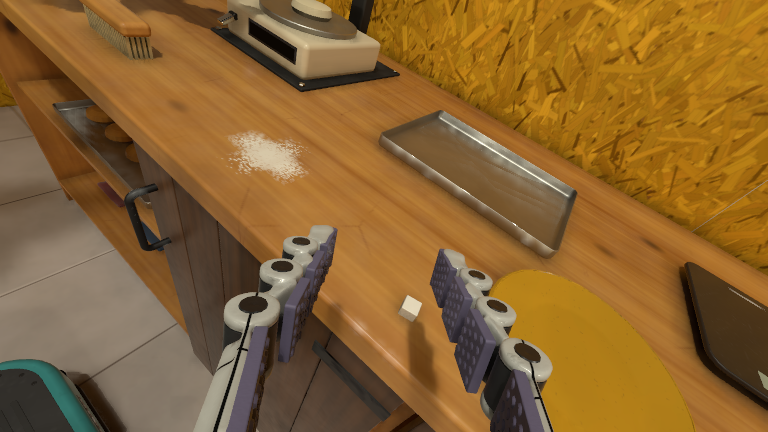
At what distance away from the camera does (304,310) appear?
108mm

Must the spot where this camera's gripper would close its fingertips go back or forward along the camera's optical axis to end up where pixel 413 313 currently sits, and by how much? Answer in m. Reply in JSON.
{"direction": "forward", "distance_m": 0.117}

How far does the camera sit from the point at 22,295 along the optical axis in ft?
3.12

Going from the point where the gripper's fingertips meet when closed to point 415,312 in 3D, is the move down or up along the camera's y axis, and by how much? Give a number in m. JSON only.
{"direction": "down", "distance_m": 0.058}

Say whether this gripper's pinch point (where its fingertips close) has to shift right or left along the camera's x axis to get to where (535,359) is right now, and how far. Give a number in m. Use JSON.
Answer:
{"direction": "right", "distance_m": 0.044}

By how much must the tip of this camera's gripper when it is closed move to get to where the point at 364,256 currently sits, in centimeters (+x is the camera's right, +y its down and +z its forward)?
(-2.1, 1.4, 16.1)

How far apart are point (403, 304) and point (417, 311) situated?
1.4cm

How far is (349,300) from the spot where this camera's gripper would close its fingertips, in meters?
0.13

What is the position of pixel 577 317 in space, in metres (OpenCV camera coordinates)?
(0.207, 0.109, 0.322)

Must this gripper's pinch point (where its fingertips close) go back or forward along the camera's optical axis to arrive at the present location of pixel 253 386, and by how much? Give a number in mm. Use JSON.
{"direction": "back", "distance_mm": 84}

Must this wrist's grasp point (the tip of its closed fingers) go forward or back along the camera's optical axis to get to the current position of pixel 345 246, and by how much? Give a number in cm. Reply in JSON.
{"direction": "forward", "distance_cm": 16.3}

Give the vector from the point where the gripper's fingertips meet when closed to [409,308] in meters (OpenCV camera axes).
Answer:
(0.022, 0.054, 0.120)

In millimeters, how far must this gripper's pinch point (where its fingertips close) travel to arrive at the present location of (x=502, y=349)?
67

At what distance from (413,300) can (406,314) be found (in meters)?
0.01

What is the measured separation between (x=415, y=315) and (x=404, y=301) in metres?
0.01

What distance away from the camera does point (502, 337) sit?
10.0 cm

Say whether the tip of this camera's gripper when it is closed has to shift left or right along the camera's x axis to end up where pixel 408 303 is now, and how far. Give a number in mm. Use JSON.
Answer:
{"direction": "right", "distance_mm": 21}

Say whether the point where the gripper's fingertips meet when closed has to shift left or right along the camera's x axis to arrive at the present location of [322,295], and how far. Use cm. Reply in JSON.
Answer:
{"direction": "left", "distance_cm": 5.5}

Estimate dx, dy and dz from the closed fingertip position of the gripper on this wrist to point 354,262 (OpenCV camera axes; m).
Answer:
(-0.030, 0.019, 0.152)

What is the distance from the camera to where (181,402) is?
2.901ft
